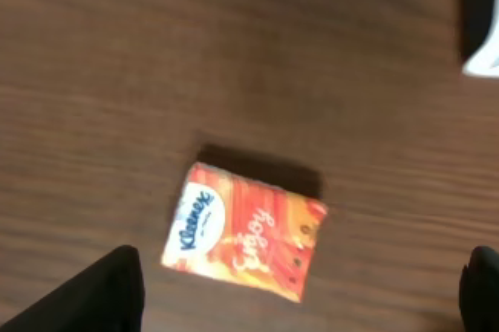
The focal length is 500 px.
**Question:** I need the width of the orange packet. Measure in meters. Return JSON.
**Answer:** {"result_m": 0.051}

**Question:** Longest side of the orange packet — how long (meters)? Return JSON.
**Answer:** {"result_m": 0.072}

